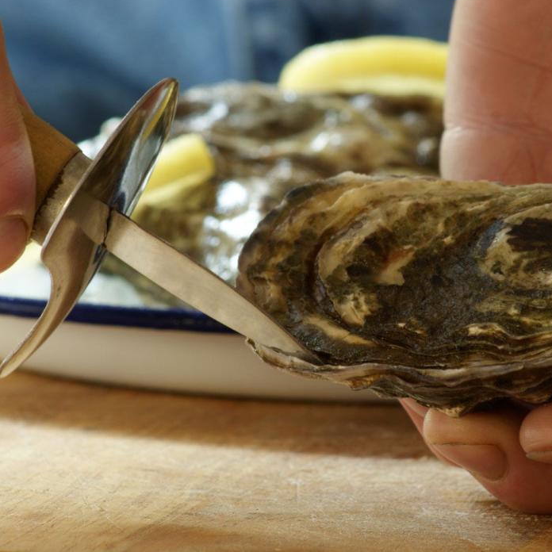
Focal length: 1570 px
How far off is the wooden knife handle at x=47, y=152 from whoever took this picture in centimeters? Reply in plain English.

Maybe 32.5 centimetres.

